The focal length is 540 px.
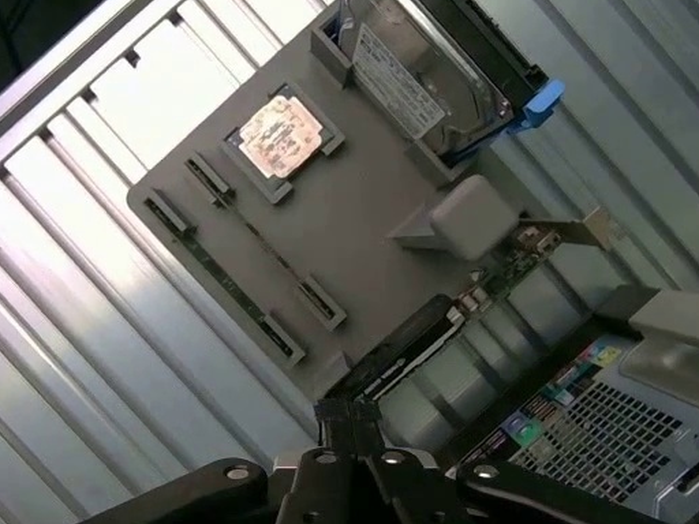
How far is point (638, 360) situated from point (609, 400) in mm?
32

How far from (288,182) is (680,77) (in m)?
0.286

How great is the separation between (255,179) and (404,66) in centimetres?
12.7

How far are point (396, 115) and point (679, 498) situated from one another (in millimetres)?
241

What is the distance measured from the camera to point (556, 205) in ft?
1.250

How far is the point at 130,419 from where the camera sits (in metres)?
0.363

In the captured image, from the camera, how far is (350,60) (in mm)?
325

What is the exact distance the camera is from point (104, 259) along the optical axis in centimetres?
35.8

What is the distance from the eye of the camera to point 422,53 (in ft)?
0.785

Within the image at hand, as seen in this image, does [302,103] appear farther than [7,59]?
No

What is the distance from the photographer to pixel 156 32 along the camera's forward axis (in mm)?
356

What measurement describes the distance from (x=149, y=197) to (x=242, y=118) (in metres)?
0.081

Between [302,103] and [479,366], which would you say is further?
[479,366]

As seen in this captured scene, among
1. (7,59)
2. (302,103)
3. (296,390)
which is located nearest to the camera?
(302,103)

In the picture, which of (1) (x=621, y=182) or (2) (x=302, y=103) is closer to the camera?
(2) (x=302, y=103)

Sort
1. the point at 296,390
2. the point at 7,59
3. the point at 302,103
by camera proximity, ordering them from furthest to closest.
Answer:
the point at 7,59, the point at 296,390, the point at 302,103

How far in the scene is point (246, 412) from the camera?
1.208 feet

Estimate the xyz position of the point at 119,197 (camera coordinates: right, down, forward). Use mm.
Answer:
(-157, -44, 358)

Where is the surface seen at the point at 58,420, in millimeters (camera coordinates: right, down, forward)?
(-201, 110, 360)

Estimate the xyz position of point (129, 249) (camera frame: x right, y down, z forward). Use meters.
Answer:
(-0.151, -0.009, 0.359)

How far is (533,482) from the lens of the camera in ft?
0.338

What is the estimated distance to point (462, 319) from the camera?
29.9 centimetres

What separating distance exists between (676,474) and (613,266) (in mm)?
181
